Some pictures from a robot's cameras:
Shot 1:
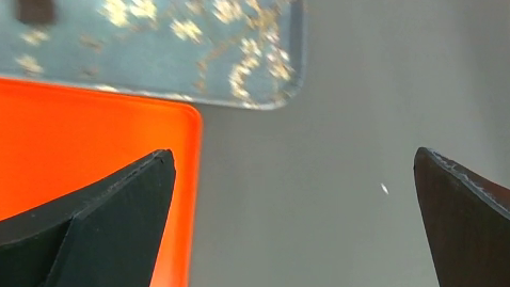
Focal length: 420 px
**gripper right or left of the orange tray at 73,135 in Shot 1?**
right

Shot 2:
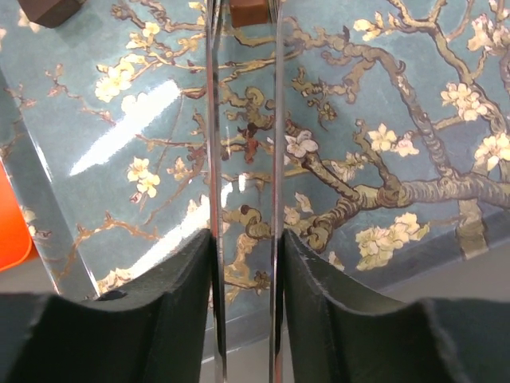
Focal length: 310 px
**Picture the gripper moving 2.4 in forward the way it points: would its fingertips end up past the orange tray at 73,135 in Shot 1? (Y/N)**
N

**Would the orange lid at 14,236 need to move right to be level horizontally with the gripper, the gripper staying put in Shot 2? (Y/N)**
Y

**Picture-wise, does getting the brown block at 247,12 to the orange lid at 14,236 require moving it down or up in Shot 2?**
down

